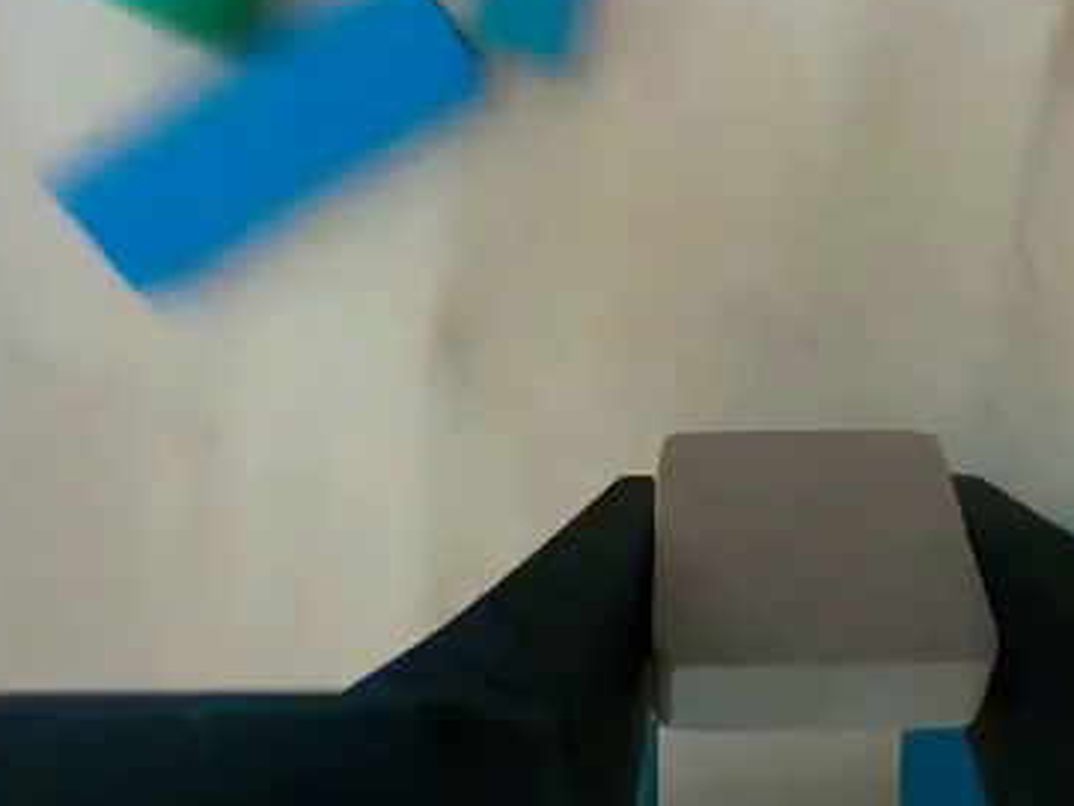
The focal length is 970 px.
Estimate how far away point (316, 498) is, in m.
0.239
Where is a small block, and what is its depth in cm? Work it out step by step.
Pixel: (825, 617)
Edges: (656, 583), (978, 578)
Apparent size = √((978 - 656)² + (583 - 578)²) = 322 px
Physical size ≈ 2.9 cm
Depth = focal length × physical size / apparent size = 970 × 2.9 / 322 = 8.7 cm
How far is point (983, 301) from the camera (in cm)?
25.0
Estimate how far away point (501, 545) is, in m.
0.249
